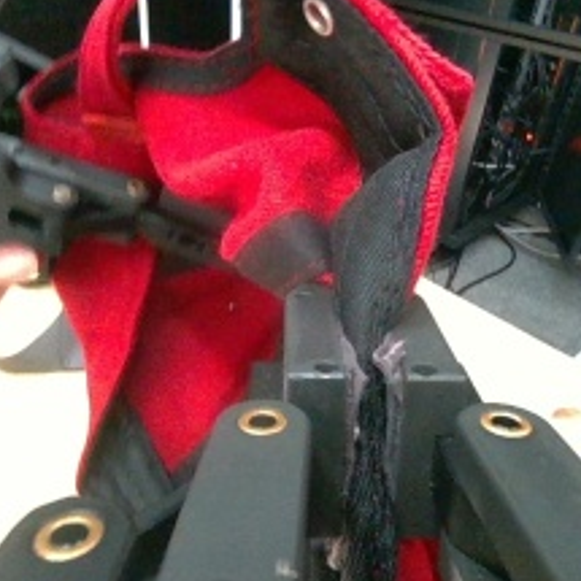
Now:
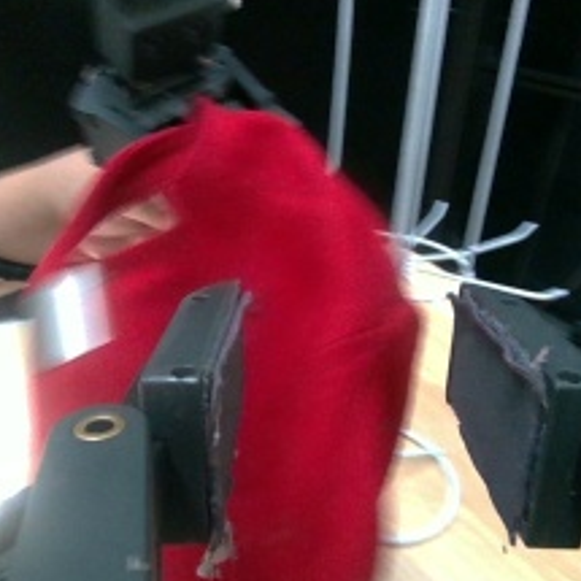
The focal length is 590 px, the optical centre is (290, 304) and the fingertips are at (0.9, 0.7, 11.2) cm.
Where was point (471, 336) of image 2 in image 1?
[328, 515]
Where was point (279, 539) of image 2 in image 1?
out of view
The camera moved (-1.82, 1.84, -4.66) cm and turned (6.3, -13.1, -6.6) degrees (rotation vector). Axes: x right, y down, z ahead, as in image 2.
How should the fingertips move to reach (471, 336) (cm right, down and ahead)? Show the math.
Match in image 1: (328, 515)
Lens distortion: small
Without the rotation = (328, 515) rotated by (-6.3, 13.1, 6.6) degrees = (442, 613)
Shift in y = 613 − 336 = 277 px
Pixels from centre = 613 − 304 = 309 px
Depth = (focal length × move down − pixels from centre × move ahead) ÷ shift = (590 × 1.84 − 309 × (-4.66)) ÷ 277 = (1085.6 − (-1439.94)) ÷ 277 = 2525.54 ÷ 277 = 9.1 cm
Right of the camera = (x − centre x) × depth ÷ focal length = (471 − 290) × 9.1 ÷ 590 = 2.8 cm
Down from the camera = (y − centre y) × depth ÷ focal length = (336 − 304) × 9.1 ÷ 590 = 0.5 cm
From the fingertips = (right, down, depth) − fingertips = (2.8, 0.5, 9.1) − (0.9, 0.7, 11.2) = (1.9, -0.2, -2.1) cm
Between the fingers? yes
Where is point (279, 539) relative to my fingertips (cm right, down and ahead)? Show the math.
Match in image 1: out of view, so can't triangulate
Depth ≈ 15.3 cm
Right of the camera = (x − centre x) × depth ÷ focal length = (279 − 290) × 15.3 ÷ 590 = -0.3 cm
Down from the camera = (y − centre y) × depth ÷ focal length = (539 − 304) × 15.3 ÷ 590 = 6.1 cm
From the fingertips = (right, down, depth) − fingertips = (-0.3, 6.1, 15.3) − (0.9, 0.7, 11.2) = (-1.2, 5.4, 4.1) cm
Between the fingers? no
